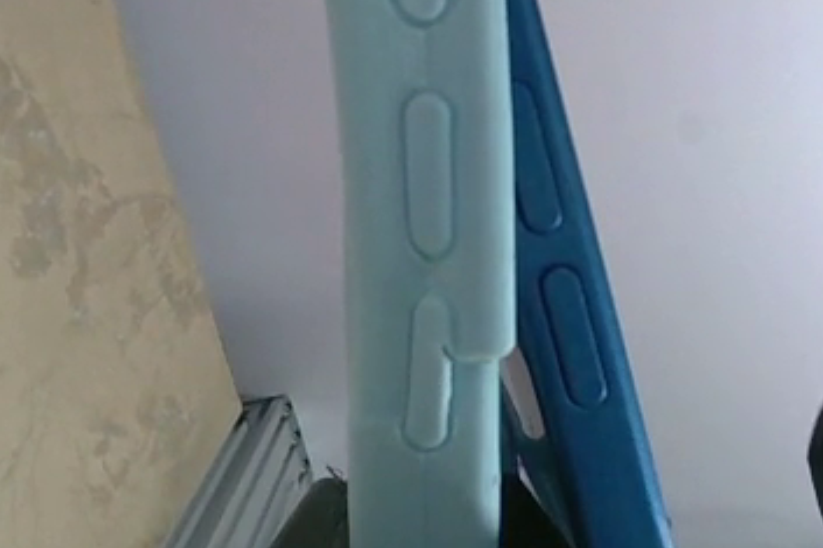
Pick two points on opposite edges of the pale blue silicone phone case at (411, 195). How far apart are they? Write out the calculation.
Physical size ≈ 1.2 cm
Edge pixels: (345, 200), (510, 189)
Size in pixels = √((510 - 345)² + (200 - 189)²) = 165 px
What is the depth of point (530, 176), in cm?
8.1
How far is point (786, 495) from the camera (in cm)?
80.7
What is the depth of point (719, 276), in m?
0.744
